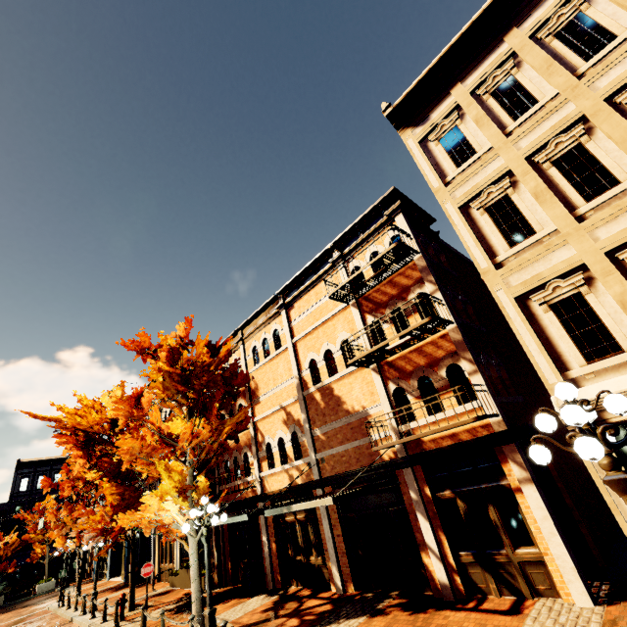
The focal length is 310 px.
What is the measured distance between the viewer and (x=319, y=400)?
12742mm

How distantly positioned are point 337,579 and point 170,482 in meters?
6.47

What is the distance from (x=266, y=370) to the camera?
15781mm

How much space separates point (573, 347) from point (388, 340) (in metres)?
4.19

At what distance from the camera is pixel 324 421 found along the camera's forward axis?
12.3 m

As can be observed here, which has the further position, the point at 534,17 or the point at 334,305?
the point at 334,305

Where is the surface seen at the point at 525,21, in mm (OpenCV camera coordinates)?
(5576, -7688, 8242)

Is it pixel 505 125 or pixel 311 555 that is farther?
pixel 311 555

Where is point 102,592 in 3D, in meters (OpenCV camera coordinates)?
(-14.77, 19.50, 21.94)

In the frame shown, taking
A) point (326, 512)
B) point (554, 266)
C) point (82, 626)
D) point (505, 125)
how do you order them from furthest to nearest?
1. point (82, 626)
2. point (326, 512)
3. point (505, 125)
4. point (554, 266)

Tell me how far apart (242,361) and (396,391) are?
9592 mm

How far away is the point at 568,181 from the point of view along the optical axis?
7035mm

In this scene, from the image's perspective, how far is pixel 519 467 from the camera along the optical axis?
7395 mm

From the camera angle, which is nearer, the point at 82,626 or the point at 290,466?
the point at 290,466

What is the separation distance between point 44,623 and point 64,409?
42.8 feet

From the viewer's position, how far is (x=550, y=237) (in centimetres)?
708

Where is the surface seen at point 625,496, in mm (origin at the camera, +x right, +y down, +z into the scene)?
(3421, 2003, 3438)

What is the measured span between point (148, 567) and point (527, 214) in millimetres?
17535

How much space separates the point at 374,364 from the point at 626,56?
9.47 meters

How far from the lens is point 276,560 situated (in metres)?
13.0

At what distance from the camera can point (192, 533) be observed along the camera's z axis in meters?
9.74

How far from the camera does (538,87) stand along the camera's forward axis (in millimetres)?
7848

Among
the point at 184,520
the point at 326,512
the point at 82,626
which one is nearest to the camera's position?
the point at 184,520
